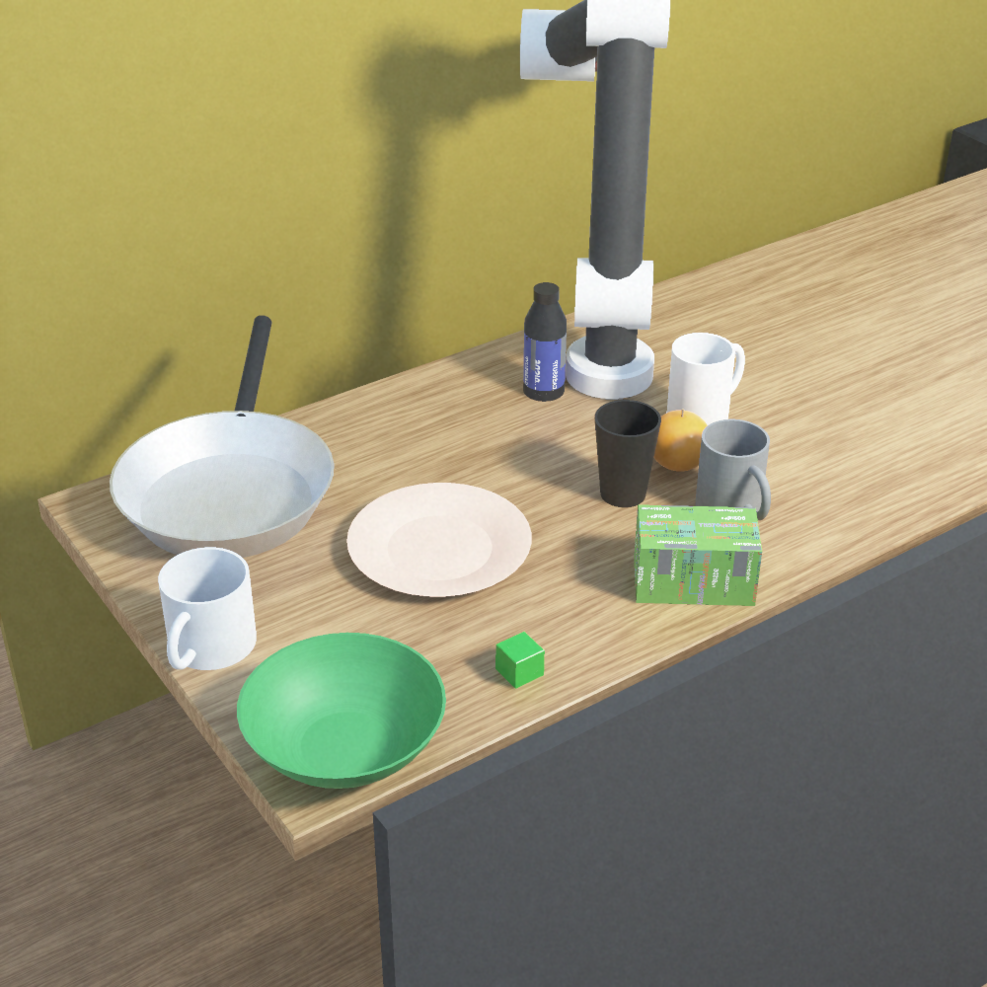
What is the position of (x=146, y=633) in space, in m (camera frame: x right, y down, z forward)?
(-0.344, 0.138, 1.590)

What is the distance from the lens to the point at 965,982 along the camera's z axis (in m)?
1.944

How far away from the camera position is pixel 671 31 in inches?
90.88

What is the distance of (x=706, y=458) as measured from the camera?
1.702 meters

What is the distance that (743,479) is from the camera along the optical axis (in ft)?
5.561

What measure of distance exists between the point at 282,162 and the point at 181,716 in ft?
2.737

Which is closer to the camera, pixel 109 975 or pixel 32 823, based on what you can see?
pixel 109 975

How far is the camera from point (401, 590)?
1.616 meters

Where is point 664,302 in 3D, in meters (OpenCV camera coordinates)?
(0.226, -0.252, 2.120)

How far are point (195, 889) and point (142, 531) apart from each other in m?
0.641

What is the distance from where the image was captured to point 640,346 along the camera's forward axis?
196.2 centimetres

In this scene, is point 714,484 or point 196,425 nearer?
point 714,484

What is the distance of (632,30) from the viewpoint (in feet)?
5.705

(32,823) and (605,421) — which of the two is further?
(32,823)

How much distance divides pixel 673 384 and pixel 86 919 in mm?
1016

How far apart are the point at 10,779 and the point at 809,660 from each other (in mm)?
1336

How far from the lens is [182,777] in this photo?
226.1 centimetres
